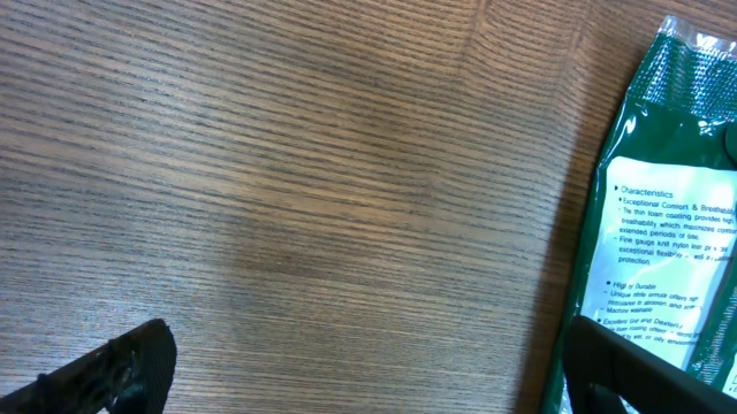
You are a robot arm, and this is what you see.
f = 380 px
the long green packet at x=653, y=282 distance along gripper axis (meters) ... 0.043
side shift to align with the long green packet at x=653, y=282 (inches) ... right 4.3
